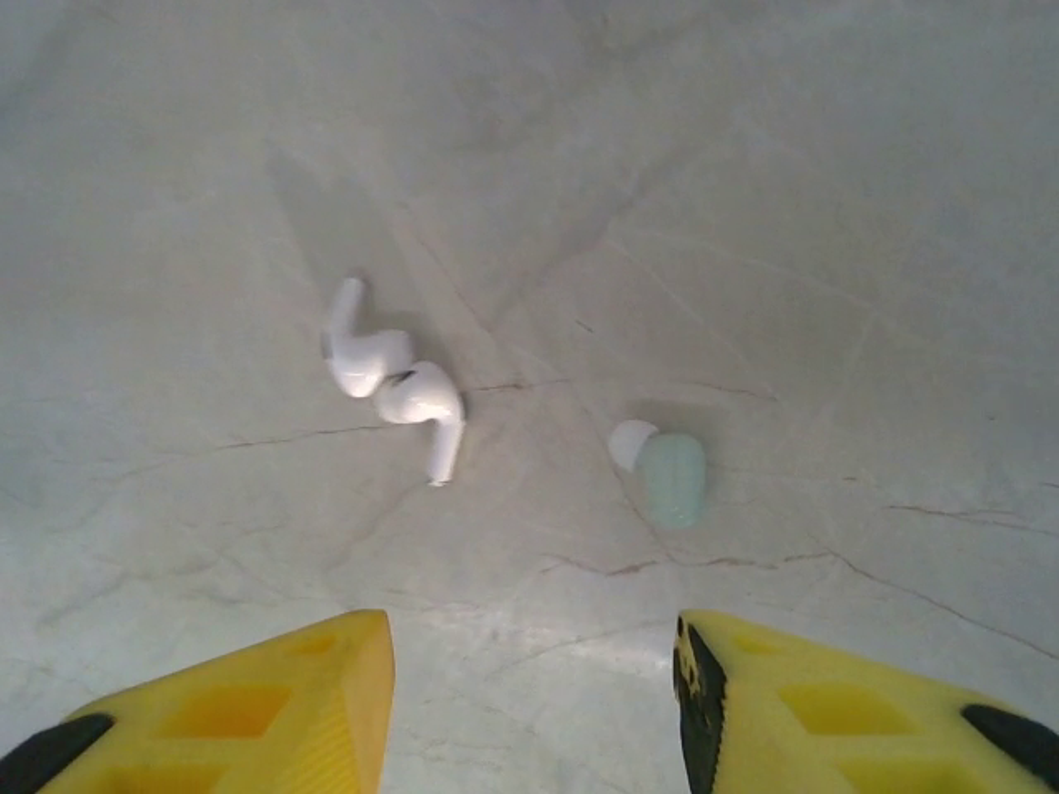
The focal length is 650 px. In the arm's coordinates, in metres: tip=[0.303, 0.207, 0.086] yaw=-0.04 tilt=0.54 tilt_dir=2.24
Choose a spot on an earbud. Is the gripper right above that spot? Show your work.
Earbud: at (361, 363)
Going straight down, the gripper lands at: (637, 525)
Error right in the picture ≈ -0.070 m
Error up in the picture ≈ 0.041 m
Picture right, in the arm's axes = (cos(yaw), sin(yaw)) = (cos(-0.04), sin(-0.04)) = (0.999, -0.040)
Picture up, in the arm's axes = (-sin(yaw), cos(yaw)) = (0.040, 0.999)
Move = error right * picture right + error up * picture up = -0.070 * (0.999, -0.040) + 0.041 * (0.040, 0.999) = (-0.068, 0.044) m
Target = tip + move = (0.303, 0.207) + (-0.068, 0.044) = (0.235, 0.251) m
Distance to move = sqrt((-0.068)^2 + 0.044^2) = 0.081 m
Lined up (within 0.02 m)? 0.081 >= 0.02, so no
